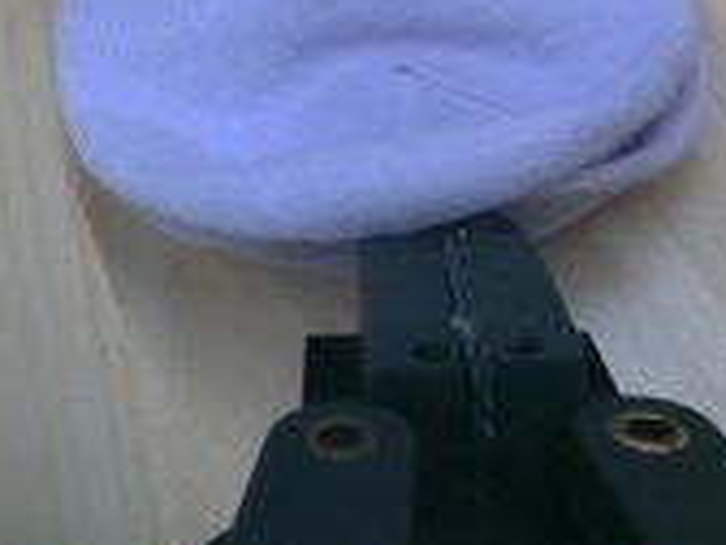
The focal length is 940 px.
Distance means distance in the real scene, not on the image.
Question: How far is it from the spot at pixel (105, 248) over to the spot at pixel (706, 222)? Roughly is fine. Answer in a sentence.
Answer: The straight-line distance between the spot at pixel (105, 248) and the spot at pixel (706, 222) is 8 centimeters.

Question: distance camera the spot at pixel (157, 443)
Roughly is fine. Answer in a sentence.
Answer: Along the camera's viewing axis, the spot at pixel (157, 443) is 11 centimeters out.

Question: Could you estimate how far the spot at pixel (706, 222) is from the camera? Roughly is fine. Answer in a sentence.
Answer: The spot at pixel (706, 222) appears at a camera distance of 12 centimeters.

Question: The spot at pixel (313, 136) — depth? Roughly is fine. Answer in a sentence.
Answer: The photo places the spot at pixel (313, 136) at a depth of 10 centimeters.

